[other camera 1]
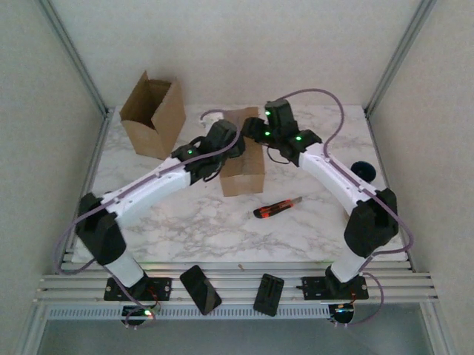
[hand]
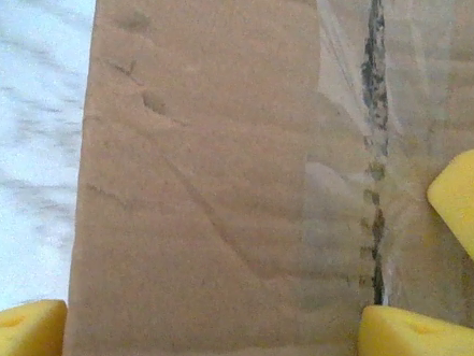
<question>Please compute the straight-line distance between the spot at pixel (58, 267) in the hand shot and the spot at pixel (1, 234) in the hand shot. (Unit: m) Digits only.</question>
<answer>0.048</answer>
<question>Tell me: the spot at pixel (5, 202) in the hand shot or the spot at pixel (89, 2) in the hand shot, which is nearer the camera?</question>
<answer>spot at pixel (5, 202) in the hand shot</answer>
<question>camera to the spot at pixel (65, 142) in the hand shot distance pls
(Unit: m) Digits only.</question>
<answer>0.345</answer>
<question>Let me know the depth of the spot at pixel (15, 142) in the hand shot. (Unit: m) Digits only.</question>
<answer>0.330</answer>
